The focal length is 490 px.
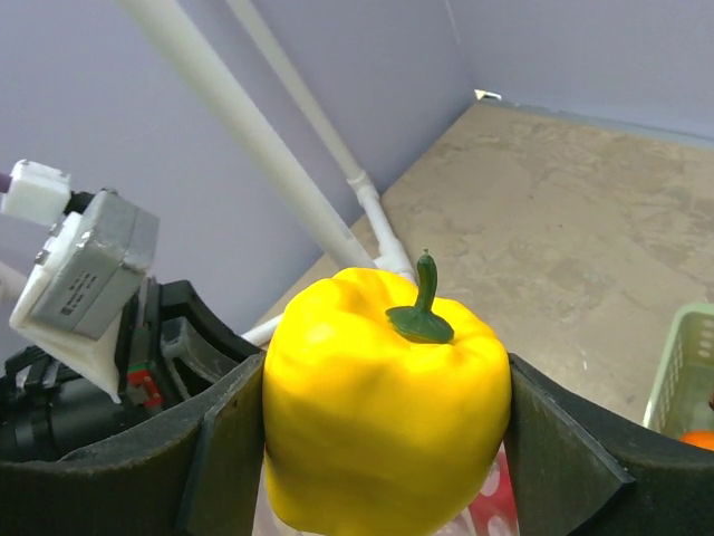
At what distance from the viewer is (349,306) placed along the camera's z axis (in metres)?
0.129

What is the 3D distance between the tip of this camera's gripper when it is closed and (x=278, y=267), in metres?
0.629

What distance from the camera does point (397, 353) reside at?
0.385 feet

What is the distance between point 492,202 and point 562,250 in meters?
0.136

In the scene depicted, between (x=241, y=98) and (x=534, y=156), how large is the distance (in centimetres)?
52.4

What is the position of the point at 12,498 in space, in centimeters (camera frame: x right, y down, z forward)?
(-3.3, 2.2, 4.8)

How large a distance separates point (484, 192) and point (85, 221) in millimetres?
591

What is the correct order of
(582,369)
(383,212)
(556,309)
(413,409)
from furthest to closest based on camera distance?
(383,212) > (556,309) > (582,369) > (413,409)

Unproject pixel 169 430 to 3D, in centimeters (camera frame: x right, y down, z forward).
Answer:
(-3.2, 2.8, 8.5)

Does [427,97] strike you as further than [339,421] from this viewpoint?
Yes

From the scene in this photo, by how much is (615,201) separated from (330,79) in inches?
16.45

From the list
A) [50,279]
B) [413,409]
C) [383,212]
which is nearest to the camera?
[413,409]

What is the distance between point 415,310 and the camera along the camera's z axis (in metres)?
0.132

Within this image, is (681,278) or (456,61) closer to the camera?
(681,278)

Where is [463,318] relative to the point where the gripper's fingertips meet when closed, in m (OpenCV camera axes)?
(0.021, -0.014, -0.011)

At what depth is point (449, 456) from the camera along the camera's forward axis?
11.8 cm

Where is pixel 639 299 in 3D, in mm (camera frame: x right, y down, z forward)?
(299, 33, 488)

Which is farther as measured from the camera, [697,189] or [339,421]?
[697,189]

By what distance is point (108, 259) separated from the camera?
17.7cm

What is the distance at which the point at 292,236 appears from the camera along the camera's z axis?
75.6 centimetres

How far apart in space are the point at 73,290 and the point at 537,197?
0.583 meters

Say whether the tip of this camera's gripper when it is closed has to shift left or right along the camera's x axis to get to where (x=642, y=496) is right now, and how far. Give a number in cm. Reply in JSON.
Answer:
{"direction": "right", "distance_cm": 2.5}

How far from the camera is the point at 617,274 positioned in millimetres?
517

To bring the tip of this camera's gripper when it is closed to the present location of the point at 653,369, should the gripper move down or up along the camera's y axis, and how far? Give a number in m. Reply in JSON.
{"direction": "down", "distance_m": 0.069}

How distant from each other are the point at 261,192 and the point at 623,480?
0.676 metres

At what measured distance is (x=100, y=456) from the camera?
0.228 ft

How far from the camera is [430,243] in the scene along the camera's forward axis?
2.217ft
